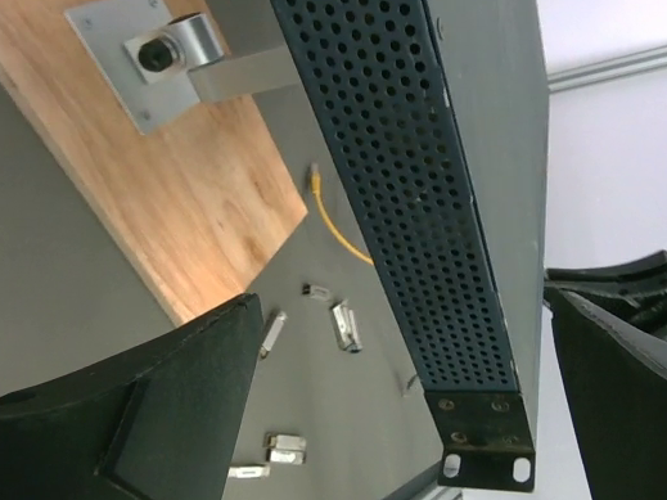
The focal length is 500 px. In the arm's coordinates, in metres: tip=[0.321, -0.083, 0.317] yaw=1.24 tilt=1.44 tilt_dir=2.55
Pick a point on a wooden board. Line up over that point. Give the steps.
Wooden board: pixel (198, 202)
Where the gripper would land: left of the image
Offset right in the image ≈ 0.142 m
Offset up in the image ≈ 0.167 m
Image right, in the arm's axes = (cos(yaw), sin(yaw)) = (cos(1.24), sin(1.24)) = (0.325, 0.946)
Image up, in the arm's axes = (-sin(yaw), cos(yaw)) = (-0.946, 0.325)
Move = offset right * image right + offset up * image up = 0.142 * (0.325, 0.946) + 0.167 * (-0.946, 0.325) = (-0.112, 0.189) m
New position = tip + move = (0.321, -0.083) + (-0.112, 0.189) = (0.209, 0.106) m
Length of the move = sqrt((-0.112)^2 + 0.189^2) = 0.220 m
Lined up already (within 0.02 m)? 0.220 >= 0.02, so no
